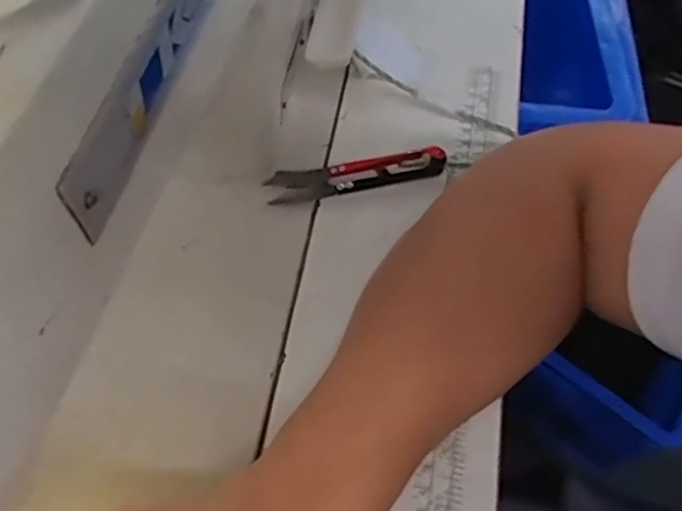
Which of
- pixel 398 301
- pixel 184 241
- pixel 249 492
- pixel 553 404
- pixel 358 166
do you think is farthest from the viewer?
pixel 553 404

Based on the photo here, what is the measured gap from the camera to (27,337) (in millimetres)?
141

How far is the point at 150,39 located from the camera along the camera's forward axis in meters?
0.170

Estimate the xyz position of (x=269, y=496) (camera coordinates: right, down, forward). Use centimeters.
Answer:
(-2.7, 9.3, 25.4)

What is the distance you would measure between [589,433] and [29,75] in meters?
0.831

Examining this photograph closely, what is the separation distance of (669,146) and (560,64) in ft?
1.046

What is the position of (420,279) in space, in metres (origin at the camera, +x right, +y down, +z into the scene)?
(0.038, 0.012, 0.319)

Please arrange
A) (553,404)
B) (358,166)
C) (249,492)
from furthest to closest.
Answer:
(553,404) → (358,166) → (249,492)

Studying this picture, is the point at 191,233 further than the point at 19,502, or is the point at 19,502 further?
the point at 191,233

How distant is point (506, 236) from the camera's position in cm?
31.2

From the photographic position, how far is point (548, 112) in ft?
1.740

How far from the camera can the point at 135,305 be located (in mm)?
339

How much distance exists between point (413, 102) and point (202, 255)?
0.527 ft

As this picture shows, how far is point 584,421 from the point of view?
82.3 centimetres

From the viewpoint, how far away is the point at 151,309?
341mm

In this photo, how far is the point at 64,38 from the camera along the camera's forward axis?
5.48 inches

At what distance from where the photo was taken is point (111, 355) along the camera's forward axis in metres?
0.324

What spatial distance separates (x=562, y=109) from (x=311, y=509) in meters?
0.390

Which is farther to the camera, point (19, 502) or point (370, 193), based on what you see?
point (370, 193)

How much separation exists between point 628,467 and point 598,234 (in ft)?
2.074

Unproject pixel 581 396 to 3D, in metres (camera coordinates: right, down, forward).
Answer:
(0.281, 0.165, 0.799)

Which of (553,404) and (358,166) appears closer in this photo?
(358,166)

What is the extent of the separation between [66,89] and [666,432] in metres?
0.810
